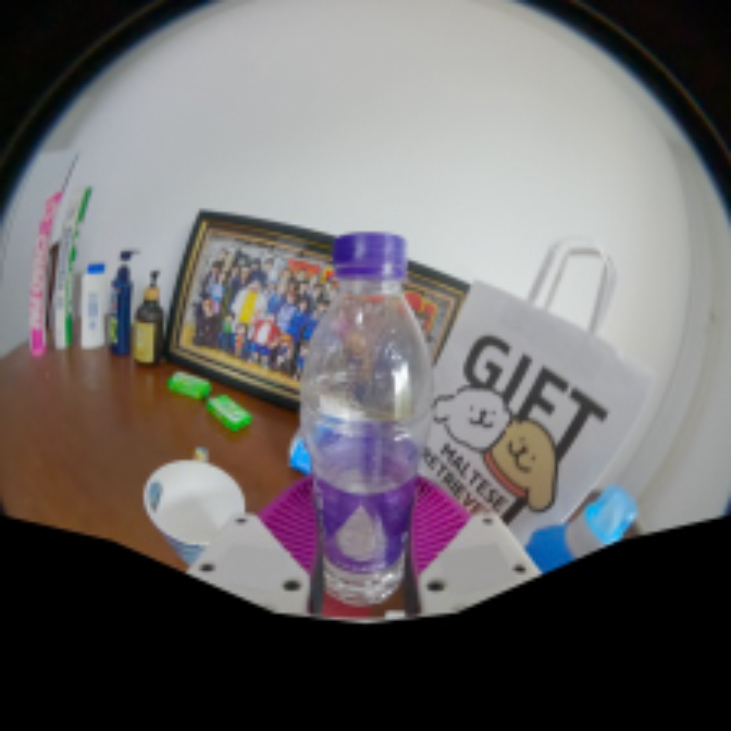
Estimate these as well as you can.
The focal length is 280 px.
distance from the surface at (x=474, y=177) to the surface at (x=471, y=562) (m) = 0.650
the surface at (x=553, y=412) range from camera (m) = 0.276
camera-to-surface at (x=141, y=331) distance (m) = 0.443
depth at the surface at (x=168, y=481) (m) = 0.200
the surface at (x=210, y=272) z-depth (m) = 0.513
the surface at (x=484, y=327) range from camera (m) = 0.373
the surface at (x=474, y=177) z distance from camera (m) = 0.481
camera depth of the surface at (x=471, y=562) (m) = 0.067
